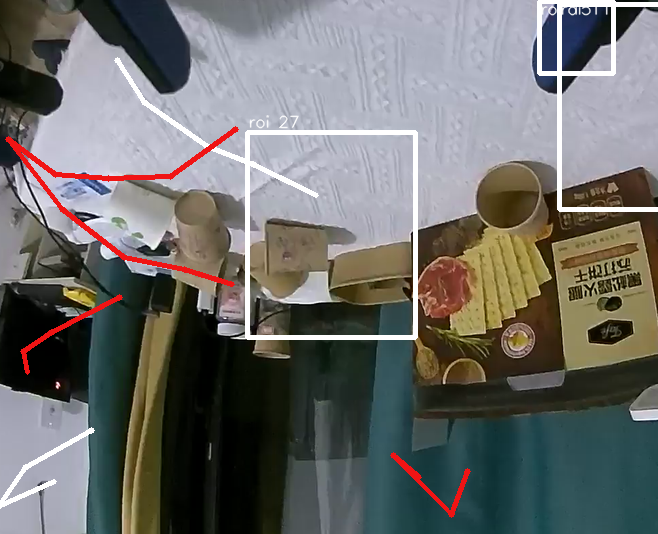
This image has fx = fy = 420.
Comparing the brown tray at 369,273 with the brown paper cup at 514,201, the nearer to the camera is the brown paper cup.
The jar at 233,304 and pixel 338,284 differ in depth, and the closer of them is pixel 338,284.
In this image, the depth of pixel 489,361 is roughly 0.455 meters.
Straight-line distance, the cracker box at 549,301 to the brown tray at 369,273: 0.283 meters.
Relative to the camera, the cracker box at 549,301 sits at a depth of 0.423 meters.
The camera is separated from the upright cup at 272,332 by 0.813 meters.
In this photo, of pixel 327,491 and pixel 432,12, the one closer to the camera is pixel 432,12.
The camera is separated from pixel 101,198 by 0.542 meters.
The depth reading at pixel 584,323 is 0.387 meters.
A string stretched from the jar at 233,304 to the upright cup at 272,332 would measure 0.093 meters.
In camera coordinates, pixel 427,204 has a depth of 0.510 meters.
